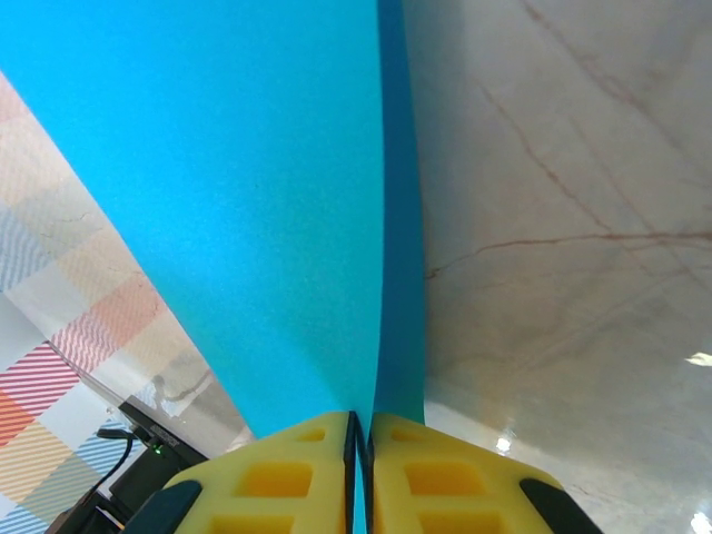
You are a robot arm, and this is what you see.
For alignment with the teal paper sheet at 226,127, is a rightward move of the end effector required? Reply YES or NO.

NO.

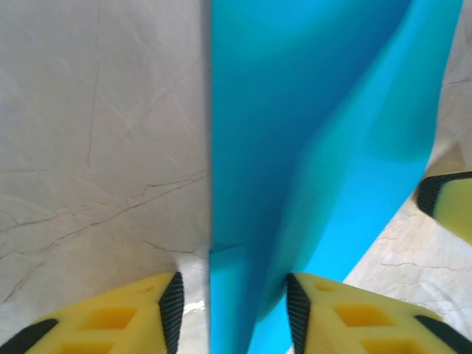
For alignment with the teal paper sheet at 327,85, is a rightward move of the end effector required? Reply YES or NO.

YES.

